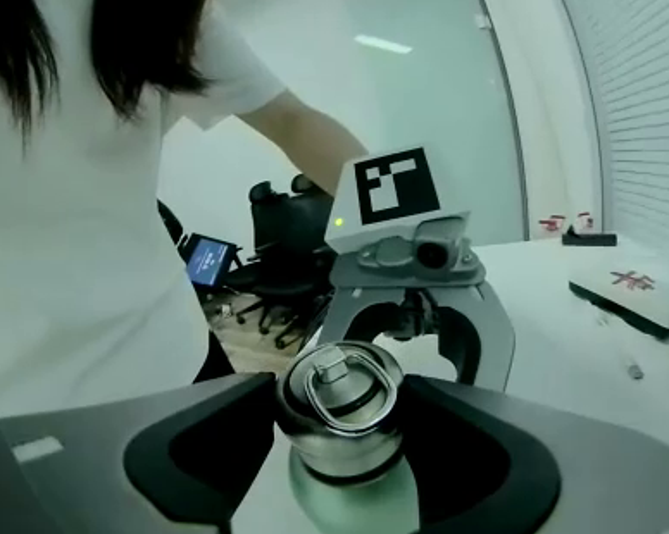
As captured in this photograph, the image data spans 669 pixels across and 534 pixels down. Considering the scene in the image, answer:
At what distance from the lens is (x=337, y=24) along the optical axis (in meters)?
1.315

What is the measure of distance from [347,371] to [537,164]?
1.729 metres

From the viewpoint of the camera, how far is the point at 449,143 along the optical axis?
1339 millimetres

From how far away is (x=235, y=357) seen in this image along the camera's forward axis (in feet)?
6.713

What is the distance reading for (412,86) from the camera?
129.7cm

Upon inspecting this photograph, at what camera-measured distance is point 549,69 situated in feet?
3.195

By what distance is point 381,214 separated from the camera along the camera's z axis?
159 mm

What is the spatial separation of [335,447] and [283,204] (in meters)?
1.995

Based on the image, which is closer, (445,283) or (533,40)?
(445,283)

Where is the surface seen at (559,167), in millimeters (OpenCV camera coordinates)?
(1382, -592, 1218)

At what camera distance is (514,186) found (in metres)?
1.252

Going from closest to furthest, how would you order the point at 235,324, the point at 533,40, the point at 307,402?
the point at 307,402 < the point at 533,40 < the point at 235,324

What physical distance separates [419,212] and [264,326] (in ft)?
7.899

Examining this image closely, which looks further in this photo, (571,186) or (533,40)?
(571,186)

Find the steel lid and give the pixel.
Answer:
[338, 405]

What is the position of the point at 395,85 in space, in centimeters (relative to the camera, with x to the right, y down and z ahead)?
(36.6, -109.7, 133.7)

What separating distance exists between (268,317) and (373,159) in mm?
2493

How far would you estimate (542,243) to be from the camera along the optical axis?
1.551 feet
